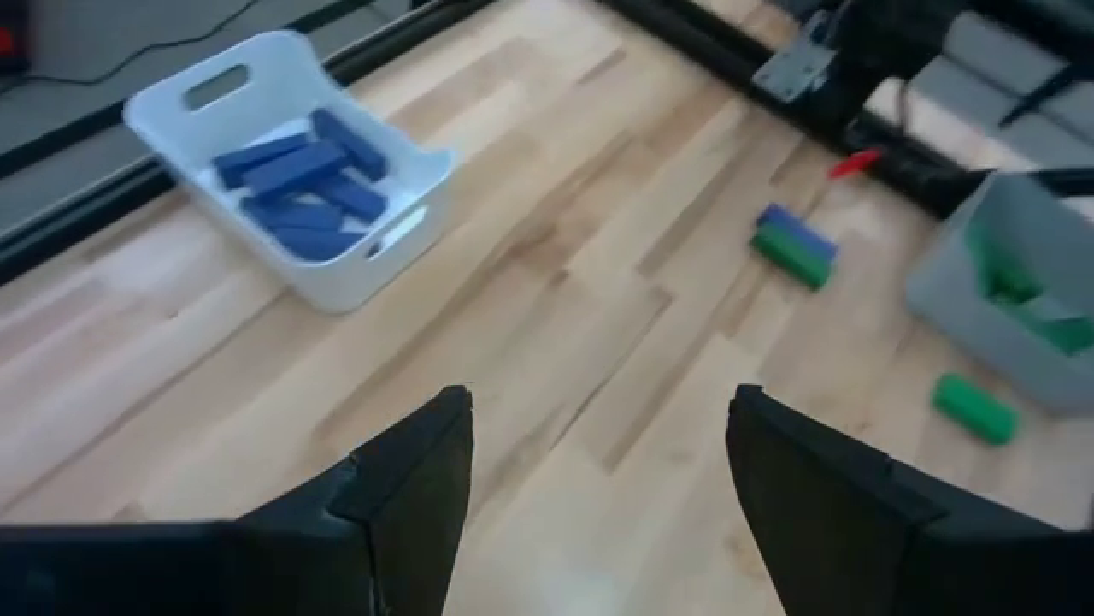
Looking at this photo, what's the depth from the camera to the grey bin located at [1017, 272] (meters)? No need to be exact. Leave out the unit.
0.51
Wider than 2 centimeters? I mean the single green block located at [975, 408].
yes
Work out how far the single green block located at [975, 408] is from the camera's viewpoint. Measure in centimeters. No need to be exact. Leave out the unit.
45
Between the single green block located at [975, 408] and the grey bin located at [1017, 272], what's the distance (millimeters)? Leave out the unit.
160
